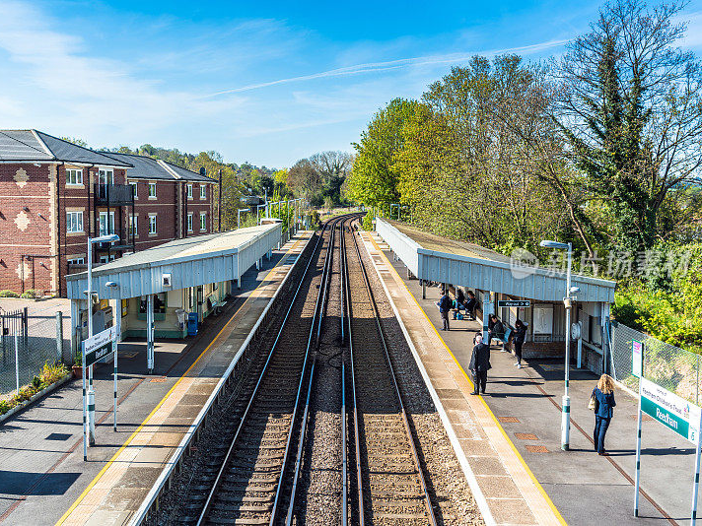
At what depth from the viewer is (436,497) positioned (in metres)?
11.0

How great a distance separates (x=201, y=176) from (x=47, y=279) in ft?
80.2

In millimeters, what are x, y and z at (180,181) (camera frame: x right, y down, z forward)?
(-15171, -7249, 49596)

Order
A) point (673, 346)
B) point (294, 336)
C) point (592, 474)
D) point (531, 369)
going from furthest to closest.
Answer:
point (294, 336)
point (531, 369)
point (673, 346)
point (592, 474)

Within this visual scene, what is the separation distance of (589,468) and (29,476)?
11.2 metres

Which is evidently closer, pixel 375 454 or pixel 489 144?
pixel 375 454

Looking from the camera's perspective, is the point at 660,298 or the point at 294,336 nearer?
the point at 660,298

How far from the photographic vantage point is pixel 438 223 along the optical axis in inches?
1543

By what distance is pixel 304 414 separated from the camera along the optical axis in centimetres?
1508

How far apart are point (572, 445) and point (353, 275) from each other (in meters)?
30.0

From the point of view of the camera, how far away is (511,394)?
1637cm

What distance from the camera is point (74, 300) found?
17740mm

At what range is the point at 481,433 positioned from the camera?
13357 mm

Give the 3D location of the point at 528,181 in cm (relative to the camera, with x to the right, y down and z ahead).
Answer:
(1027, -470, 3276)

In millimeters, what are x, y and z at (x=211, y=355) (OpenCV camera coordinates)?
(-4952, 3270, 19766)

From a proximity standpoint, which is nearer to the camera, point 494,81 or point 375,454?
point 375,454

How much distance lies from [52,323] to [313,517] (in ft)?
62.5

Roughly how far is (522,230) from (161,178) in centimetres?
2882

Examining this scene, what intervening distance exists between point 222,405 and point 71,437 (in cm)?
417

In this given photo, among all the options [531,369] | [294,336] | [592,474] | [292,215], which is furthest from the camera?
[292,215]

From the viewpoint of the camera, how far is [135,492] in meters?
10.2

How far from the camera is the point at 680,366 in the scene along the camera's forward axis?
15.7 m

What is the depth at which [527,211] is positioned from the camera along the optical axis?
3346 cm
